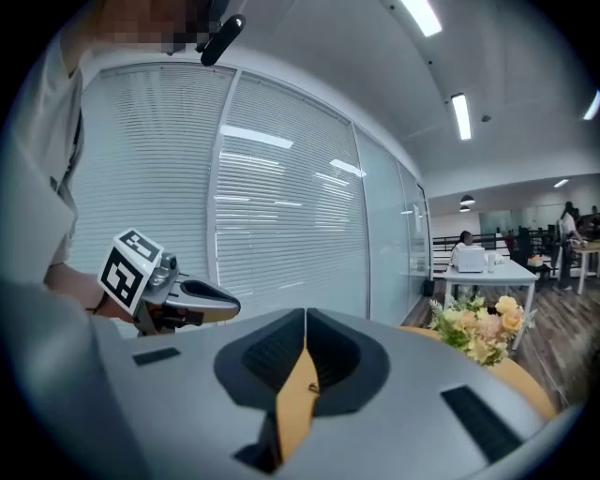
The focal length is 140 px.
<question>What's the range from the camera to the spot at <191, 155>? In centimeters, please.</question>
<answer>48 cm</answer>
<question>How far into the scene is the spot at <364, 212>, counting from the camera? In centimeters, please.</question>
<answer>112 cm</answer>
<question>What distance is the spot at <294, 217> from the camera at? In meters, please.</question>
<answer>0.75 m</answer>
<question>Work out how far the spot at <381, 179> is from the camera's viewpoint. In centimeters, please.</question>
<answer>136 cm</answer>
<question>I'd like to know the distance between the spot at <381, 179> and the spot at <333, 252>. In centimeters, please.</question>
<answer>108 cm</answer>
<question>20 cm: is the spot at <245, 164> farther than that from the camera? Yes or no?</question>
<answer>Yes</answer>
